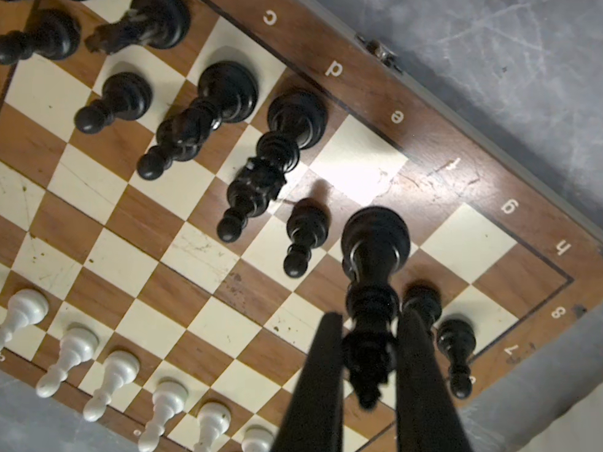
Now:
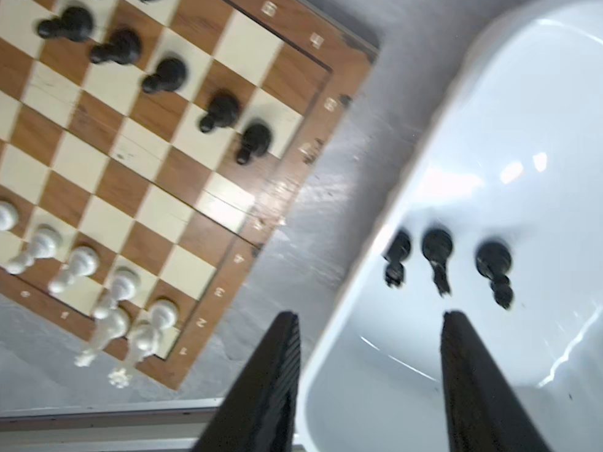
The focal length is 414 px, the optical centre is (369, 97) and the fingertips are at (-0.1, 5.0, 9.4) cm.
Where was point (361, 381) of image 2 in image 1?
out of view
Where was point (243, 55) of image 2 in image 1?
[460, 250]
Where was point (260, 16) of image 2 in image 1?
[494, 212]
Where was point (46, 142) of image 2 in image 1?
[186, 303]
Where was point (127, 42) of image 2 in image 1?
[314, 224]
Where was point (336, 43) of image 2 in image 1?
[589, 254]
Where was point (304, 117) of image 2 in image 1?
[520, 320]
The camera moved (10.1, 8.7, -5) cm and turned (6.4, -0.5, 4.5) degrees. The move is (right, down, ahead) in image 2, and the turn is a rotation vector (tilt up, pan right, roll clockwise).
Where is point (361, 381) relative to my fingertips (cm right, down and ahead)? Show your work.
Same point in image 1: out of view, so can't triangulate
Estimated depth ≈ 24.9 cm
Right of the camera ≈ -0.5 cm
Down from the camera ≈ 16.0 cm
From the fingertips = (right, down, depth) − fingertips = (-0.5, 16.0, 24.9) − (-0.1, 5.0, 9.4) = (-0.4, 11.0, 15.5) cm
Is that point where the fingertips would close? no
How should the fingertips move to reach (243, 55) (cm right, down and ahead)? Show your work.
Same point in image 1: (460, 250)
Lens distortion: small
With the camera's turn undone = (460, 250) rotated by (-6.4, 0.5, -4.5) degrees = (483, 297)
Disparity in y = 297 − 55 = 242 px
Pixels from centre = 297 − 97 = 200 px
Depth = (focal length × move down − pixels from centre × move ahead) / disparity = (414 × 8.7 − 200 × (-5)) / 242 = (3601.8 − (-1000)) / 242 = 4601.8 / 242 = 19.0 cm
Right of the camera = (x − centre x) × depth / focal length = (243 − 369) × 19.0 / 414 = -5.8 cm
Down from the camera = (y − centre y) × depth / focal length = (55 − 97) × 19.0 / 414 = -1.9 cm
From the fingertips = (right, down, depth) − fingertips = (-5.8, -1.9, 19.0) − (-0.1, 5.0, 9.4) = (-5.7, -6.9, 9.6) cm
Is that point where the fingertips would close? no
